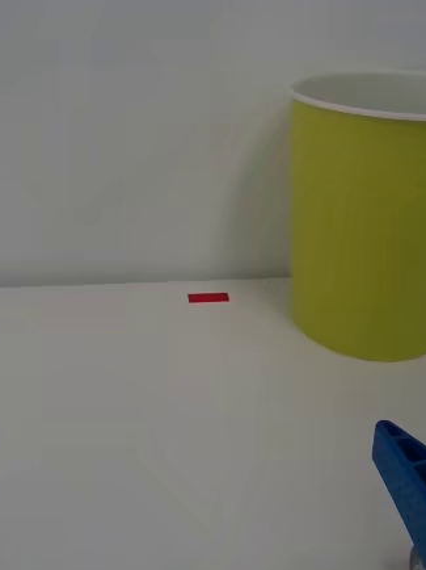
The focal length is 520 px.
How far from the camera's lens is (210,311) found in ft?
1.86

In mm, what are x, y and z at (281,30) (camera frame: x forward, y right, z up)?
(501, 65, 244)

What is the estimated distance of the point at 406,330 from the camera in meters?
0.47

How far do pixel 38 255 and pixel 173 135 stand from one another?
212mm

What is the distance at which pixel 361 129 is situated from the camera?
382 millimetres

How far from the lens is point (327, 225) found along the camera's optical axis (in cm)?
44.5

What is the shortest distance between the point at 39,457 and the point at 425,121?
36.9 centimetres

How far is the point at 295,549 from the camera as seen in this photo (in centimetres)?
32.2

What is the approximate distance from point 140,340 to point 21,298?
0.17 m

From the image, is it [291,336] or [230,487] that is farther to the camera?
[291,336]

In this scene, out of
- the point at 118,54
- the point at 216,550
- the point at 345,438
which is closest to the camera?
the point at 216,550

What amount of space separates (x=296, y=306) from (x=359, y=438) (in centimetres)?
16.2

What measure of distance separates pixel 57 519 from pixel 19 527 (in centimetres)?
2.5

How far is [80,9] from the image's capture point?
0.47m

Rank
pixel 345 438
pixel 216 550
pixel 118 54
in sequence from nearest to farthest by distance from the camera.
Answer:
pixel 216 550 → pixel 345 438 → pixel 118 54

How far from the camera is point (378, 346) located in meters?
0.48

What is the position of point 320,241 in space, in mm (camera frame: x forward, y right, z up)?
(461, 94, 39)

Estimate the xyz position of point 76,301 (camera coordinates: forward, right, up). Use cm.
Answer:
(58.3, -15.6, -1.9)

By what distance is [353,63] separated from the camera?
523 millimetres

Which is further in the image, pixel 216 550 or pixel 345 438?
pixel 345 438

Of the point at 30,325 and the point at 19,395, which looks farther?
the point at 30,325

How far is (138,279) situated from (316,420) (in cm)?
29.4

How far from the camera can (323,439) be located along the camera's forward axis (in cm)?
40.7
